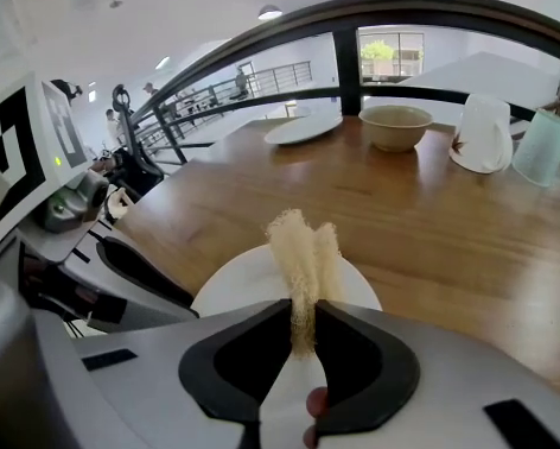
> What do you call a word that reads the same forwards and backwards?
A word that reads the same forwards and backwards is called a palindrome.
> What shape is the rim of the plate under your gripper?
Round
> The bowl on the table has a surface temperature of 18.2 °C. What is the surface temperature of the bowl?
The bowl's surface temperature is 18.2 °C.
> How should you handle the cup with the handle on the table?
Gently, keeping it upright
> How far into the scene is the plate @ <239, 277>, counting from the camera? Answer in cm. Return JSON.
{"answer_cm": 15.6}
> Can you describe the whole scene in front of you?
I'm looking over a wooden table with dishes on it, including a bowl and cups toward the back right. My gripper is holding a pale, fibrous piece of material above a white plate. Behind the table there are dark railings and a bright, white-walled indoor space.
> Distance of point <455, 329> from the lens? Answer in cm. Return JSON.
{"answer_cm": 7.9}
> From the camera's viewpoint, is point <226, 84> closer in than point <420, 277>? Return JSON.
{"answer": false}
> i need the depth for the pale yellow sponge @ <301, 248>
Answer in cm. Return JSON.
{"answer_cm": 11.7}
